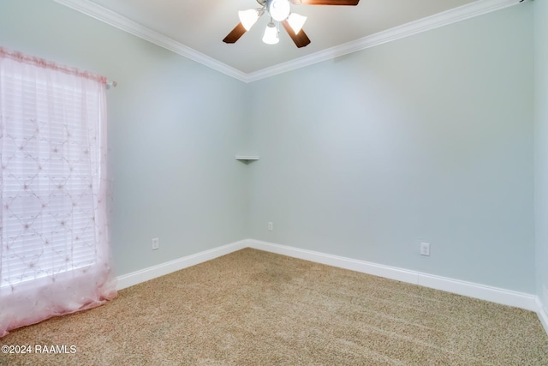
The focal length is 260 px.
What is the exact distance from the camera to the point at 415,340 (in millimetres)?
1688

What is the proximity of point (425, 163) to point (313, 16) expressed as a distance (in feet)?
5.68

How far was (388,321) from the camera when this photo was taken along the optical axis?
1904 millimetres

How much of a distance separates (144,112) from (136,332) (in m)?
1.96

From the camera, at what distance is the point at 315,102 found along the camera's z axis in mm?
3186

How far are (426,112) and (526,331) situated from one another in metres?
1.85

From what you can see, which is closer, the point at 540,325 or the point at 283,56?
the point at 540,325

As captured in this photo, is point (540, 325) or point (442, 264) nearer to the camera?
point (540, 325)

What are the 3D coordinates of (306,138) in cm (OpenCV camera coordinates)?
(42, -56, 327)

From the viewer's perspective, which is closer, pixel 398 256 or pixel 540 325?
pixel 540 325

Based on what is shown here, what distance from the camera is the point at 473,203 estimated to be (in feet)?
7.49

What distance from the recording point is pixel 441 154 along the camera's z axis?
241 cm

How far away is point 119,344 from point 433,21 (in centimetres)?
360

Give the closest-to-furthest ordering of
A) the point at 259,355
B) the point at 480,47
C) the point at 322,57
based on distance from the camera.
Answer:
the point at 259,355
the point at 480,47
the point at 322,57

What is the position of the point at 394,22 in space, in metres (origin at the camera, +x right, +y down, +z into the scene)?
(1.16, -1.54, 2.48)

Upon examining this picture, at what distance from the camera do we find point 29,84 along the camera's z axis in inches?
73.5

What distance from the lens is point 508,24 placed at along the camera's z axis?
2.13 m

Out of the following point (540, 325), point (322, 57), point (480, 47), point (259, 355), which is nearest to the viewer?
point (259, 355)

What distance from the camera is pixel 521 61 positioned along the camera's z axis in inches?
82.3

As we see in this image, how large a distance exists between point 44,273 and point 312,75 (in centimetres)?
324

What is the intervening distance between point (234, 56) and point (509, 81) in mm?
2744

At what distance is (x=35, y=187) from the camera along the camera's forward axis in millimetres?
1896

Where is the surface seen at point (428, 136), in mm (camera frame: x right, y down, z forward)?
(1479, -442, 2471)
